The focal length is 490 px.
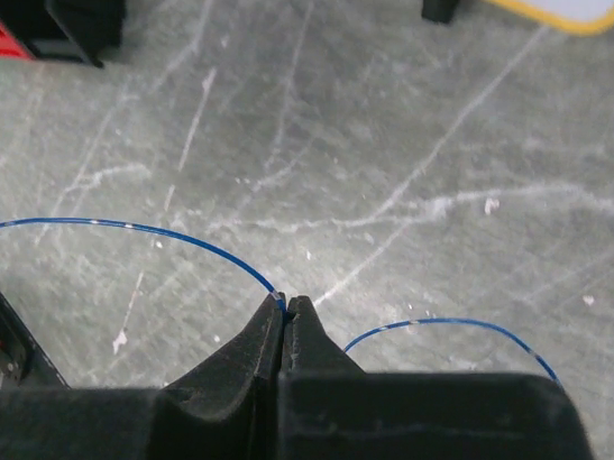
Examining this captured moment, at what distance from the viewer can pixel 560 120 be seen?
27.5 centimetres

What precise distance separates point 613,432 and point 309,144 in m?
0.270

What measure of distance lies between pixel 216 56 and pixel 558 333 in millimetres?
339

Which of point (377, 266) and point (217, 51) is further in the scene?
point (217, 51)

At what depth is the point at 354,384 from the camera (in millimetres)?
34

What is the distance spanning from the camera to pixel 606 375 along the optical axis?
269 millimetres

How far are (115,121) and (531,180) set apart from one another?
16.08 inches

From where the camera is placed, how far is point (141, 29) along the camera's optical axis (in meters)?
0.476

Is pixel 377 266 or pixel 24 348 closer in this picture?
pixel 377 266

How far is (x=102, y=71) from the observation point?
20.34 inches

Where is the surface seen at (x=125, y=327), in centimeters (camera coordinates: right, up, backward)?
(-19.6, -10.5, -52.3)

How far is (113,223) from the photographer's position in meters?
0.512

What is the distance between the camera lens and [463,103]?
306 millimetres

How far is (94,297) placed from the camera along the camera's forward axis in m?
0.553

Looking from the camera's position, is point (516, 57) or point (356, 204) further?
point (356, 204)

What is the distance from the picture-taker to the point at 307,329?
0.354ft

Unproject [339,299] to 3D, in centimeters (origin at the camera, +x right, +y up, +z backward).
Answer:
(2.4, -5.2, -36.6)

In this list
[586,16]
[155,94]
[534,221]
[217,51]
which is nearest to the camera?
[586,16]

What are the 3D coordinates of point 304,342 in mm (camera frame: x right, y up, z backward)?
(0, -23, -98)

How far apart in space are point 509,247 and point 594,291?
5.2 cm

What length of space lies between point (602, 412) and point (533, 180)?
13.8cm

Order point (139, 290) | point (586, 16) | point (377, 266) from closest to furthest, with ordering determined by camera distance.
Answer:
point (586, 16) < point (377, 266) < point (139, 290)

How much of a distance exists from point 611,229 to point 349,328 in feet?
0.600
